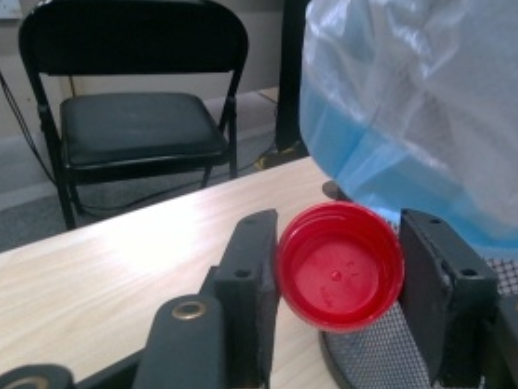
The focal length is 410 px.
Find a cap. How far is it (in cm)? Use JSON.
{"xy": [338, 267], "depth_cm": 10.1}
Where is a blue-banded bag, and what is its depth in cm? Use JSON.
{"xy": [502, 114], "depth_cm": 11.7}
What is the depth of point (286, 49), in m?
1.51
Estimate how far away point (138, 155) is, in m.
0.99
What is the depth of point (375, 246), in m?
0.10
